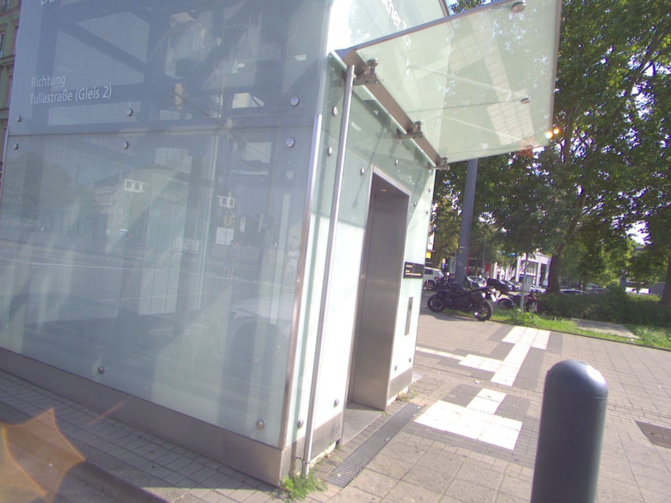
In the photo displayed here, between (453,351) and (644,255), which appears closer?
(453,351)

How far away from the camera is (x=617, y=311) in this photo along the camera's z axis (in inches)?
813

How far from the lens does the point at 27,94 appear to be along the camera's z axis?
387cm

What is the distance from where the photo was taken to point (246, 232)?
2.68 m

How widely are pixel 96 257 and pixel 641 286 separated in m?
37.0

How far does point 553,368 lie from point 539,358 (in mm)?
593

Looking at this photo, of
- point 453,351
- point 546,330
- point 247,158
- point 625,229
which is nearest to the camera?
point 247,158

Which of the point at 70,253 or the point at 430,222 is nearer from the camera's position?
the point at 70,253

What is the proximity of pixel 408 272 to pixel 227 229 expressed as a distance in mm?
2161

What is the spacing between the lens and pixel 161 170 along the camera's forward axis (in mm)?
3010

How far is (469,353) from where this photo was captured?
24.9ft

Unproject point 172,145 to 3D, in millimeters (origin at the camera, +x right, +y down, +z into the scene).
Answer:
(-1154, -724, 2996)

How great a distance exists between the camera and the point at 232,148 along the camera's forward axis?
274 centimetres

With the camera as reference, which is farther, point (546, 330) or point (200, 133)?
point (546, 330)

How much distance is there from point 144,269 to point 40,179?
1544mm

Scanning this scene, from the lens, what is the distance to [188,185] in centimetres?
291

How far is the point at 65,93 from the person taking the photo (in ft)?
11.9

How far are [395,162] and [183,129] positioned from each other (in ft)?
5.81

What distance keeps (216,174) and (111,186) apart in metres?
1.08

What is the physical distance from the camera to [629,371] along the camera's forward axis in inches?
292

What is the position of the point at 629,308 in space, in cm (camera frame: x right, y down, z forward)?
(1512, 283, 2083)

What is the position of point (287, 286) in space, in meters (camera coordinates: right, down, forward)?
(-0.29, 0.21, 2.50)

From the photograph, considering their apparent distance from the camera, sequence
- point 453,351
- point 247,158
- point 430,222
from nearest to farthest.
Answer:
point 247,158, point 430,222, point 453,351
